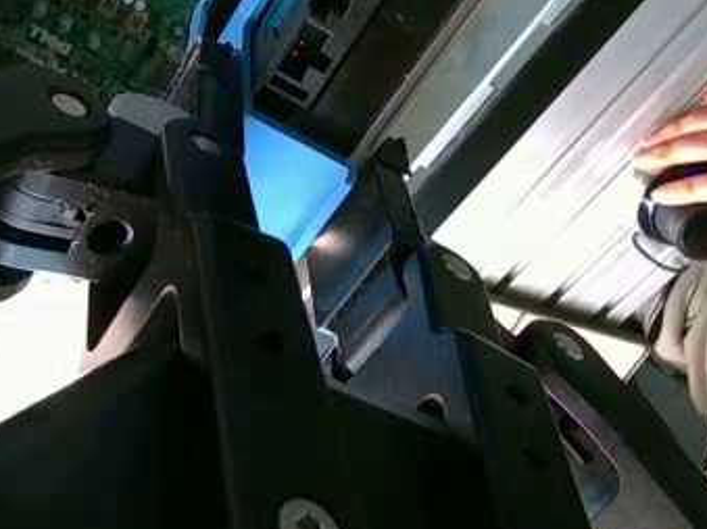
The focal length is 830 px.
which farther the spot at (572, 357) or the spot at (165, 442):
the spot at (572, 357)
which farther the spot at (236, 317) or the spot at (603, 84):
the spot at (603, 84)
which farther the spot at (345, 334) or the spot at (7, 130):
the spot at (345, 334)
